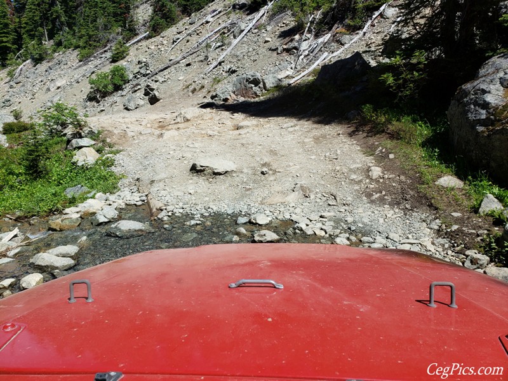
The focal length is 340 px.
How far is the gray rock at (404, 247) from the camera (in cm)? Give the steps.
Edges: (397, 245), (411, 247)
Physical size ≈ 21.9 cm
Size in pixels = √((411 - 397)² + (247 - 245)²) = 14 px
Depth = focal length × physical size / size in pixels = 340 × 21.9 / 14 = 531.9 cm
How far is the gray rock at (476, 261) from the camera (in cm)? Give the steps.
Edges: (464, 262), (489, 262)
Physical size ≈ 34.8 cm
Size in pixels = 489 - 464 = 25 px
Depth = focal length × physical size / size in pixels = 340 × 34.8 / 25 = 473.3 cm
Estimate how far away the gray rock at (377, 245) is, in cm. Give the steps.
Edges: (368, 245), (383, 246)
Physical size ≈ 23.4 cm
Size in pixels = √((383 - 368)² + (246 - 245)²) = 15 px
Depth = focal length × physical size / size in pixels = 340 × 23.4 / 15 = 530.4 cm
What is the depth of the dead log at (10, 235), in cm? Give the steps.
Edges: (0, 241), (18, 231)
Physical size ≈ 40.7 cm
Size in pixels = √((18 - 0)² + (241 - 231)²) = 21 px
Depth = focal length × physical size / size in pixels = 340 × 40.7 / 21 = 659.0 cm
